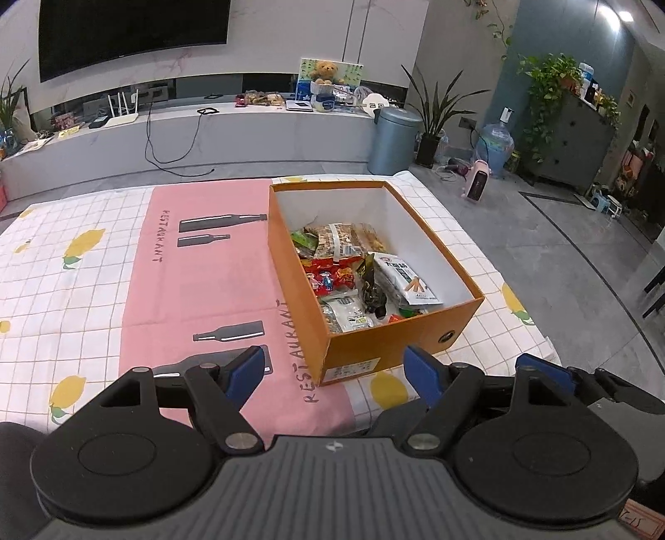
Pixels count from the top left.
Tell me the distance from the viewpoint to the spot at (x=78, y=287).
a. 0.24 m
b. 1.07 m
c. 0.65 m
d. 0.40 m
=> d.
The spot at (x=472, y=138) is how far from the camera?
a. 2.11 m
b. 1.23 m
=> a.
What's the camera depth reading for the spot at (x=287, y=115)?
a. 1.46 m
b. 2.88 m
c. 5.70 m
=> a.
